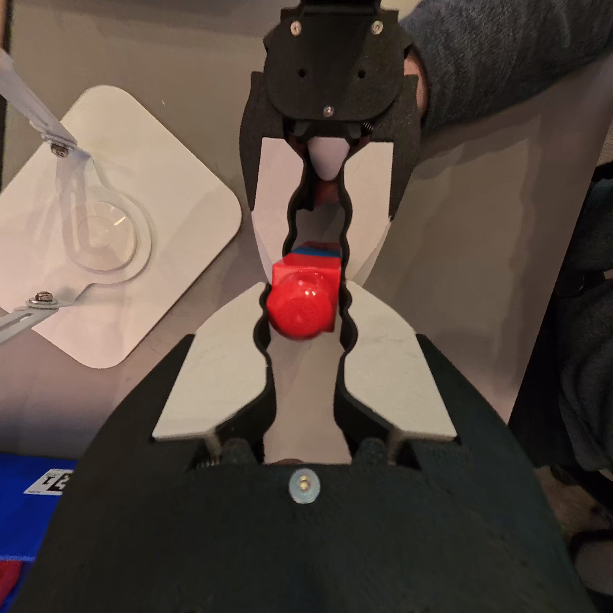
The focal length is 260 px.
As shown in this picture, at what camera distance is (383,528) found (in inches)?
1.72

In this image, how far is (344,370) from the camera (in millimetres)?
78

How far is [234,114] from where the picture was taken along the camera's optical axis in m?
0.24

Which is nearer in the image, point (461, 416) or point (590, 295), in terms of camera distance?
point (461, 416)

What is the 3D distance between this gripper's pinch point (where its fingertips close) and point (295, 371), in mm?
165

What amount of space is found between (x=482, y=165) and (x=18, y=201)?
44.8 centimetres

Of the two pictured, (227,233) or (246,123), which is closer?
(246,123)

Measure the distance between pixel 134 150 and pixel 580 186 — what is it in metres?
0.46

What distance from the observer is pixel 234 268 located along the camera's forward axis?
0.26 metres

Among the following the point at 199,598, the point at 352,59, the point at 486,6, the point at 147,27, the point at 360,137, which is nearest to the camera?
the point at 199,598

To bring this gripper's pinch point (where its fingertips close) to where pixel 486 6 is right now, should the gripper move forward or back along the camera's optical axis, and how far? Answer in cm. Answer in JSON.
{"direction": "forward", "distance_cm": 3.7}

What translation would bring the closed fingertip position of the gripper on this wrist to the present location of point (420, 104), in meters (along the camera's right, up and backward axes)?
(0.090, 0.149, -0.061)

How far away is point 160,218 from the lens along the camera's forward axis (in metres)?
0.24

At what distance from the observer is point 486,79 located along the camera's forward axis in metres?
0.21

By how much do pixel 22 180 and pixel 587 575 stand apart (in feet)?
2.46

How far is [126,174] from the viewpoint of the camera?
0.773 ft

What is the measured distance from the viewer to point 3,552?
0.581 feet

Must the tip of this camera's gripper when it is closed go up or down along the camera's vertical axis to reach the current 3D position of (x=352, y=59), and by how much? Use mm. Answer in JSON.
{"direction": "up", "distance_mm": 115}

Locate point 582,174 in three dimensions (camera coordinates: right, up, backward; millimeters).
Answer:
(304, 145, -283)

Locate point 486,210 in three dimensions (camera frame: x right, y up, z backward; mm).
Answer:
(195, 104, -279)

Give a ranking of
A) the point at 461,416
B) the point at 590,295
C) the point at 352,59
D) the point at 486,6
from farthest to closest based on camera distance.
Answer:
the point at 590,295 > the point at 486,6 > the point at 352,59 > the point at 461,416

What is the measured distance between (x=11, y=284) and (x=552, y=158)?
1.830ft

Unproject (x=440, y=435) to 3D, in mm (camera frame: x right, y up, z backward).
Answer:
(32, -31, -61)

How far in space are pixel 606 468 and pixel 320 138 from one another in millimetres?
589

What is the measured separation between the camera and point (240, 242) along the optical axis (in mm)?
259

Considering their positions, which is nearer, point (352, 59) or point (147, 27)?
point (352, 59)

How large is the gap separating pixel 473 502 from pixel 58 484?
13.76 inches
